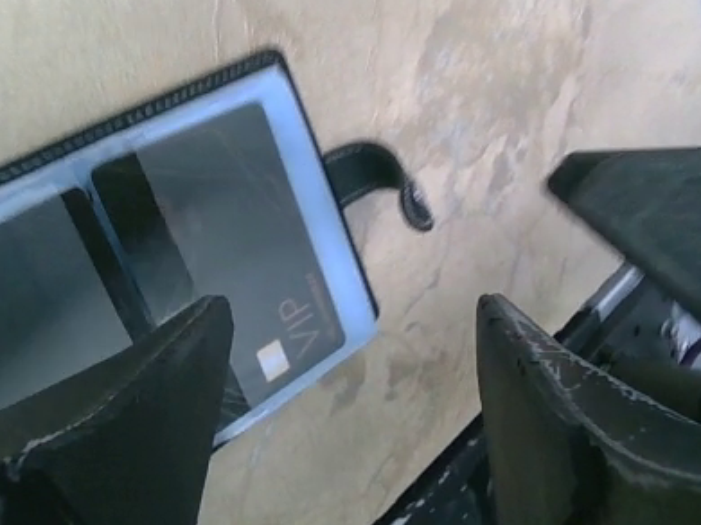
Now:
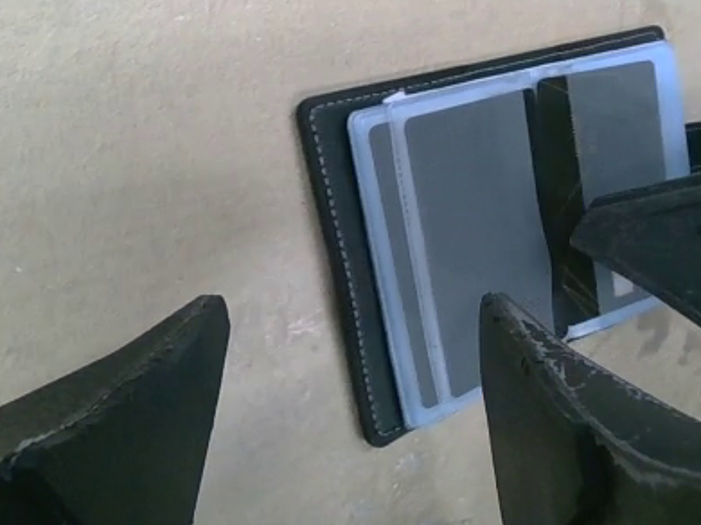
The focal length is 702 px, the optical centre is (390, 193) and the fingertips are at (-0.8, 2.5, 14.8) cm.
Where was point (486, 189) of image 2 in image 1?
[31, 337]
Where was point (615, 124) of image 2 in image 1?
[221, 189]
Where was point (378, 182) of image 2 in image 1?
out of view
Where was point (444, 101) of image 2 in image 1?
out of view
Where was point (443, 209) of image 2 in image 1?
out of view
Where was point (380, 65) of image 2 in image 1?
out of view
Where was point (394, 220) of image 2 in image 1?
out of view
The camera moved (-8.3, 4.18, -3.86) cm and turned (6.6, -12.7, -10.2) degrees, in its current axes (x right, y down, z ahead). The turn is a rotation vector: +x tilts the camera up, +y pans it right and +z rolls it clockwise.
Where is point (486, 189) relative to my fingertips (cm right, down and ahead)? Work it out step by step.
Same point in image 1: (31, 337)
Lens distortion: small
Corrected for the turn = (31, 337) rotated by (-6.6, 12.7, 10.2) degrees = (178, 358)
Disparity in x = 178 - 486 = -308 px
Pixels from centre = 178 - 390 = -212 px
Depth = (focal length × move right - pixels from centre × move ahead) / disparity = (702 × (-8.3) - (-212) × (-3.86)) / (-308) = (-5826.6 - 818.32) / (-308) = -6644.92 / (-308) = 21.6 cm
Right of the camera = (x - centre x) × depth / focal length = (486 - 390) × 21.6 / 702 = 3.0 cm
Down from the camera = (y - centre y) × depth / focal length = (189 - 193) × 21.6 / 702 = -0.1 cm
Offset = (right, down, depth) - fingertips = (3.0, -0.1, 21.6) - (-0.8, 2.5, 14.8) = (3.8, -2.6, 6.8) cm
Would the fingertips close on that exact spot? no
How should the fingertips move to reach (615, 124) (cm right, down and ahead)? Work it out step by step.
Same point in image 1: (221, 189)
Lens distortion: small
Corrected for the turn = (221, 189) rotated by (-6.6, 12.7, 10.2) degrees = (375, 253)
Disparity in x = 375 - 615 = -240 px
Pixels from centre = 375 - 390 = -15 px
Depth = (focal length × move right - pixels from centre × move ahead) / disparity = (702 × (-8.3) - (-15) × (-3.86)) / (-240) = (-5826.6 - 57.9) / (-240) = -5884.5 / (-240) = 24.5 cm
Right of the camera = (x - centre x) × depth / focal length = (615 - 390) × 24.5 / 702 = 7.9 cm
Down from the camera = (y - centre y) × depth / focal length = (124 - 193) × 24.5 / 702 = -2.4 cm
Offset = (right, down, depth) - fingertips = (7.9, -2.4, 24.5) - (-0.8, 2.5, 14.8) = (8.7, -4.9, 9.7) cm
Would the fingertips close on that exact spot? no
